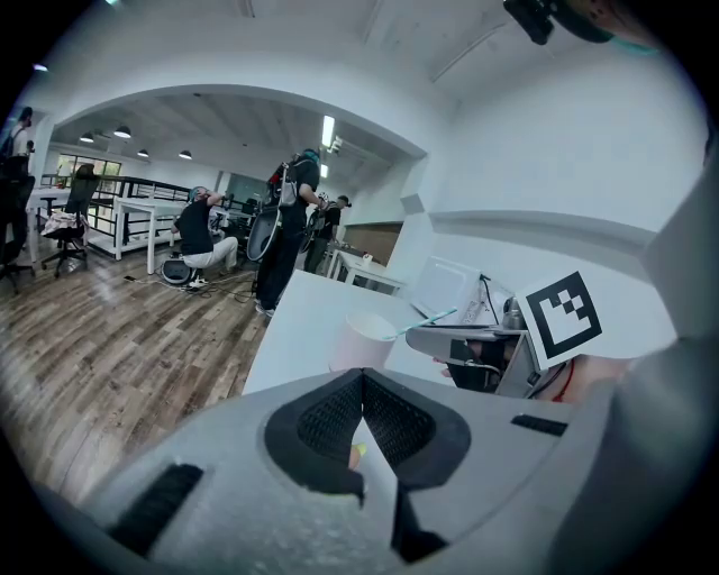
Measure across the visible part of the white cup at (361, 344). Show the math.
Actual size ≈ 7.3 cm
Opposite edges: (338, 337), (388, 353)
Size in the image = √((388 − 338)² + (353 − 337)²) = 52 px
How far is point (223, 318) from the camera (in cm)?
122.4
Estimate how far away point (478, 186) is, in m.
1.057
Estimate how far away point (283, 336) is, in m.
0.279
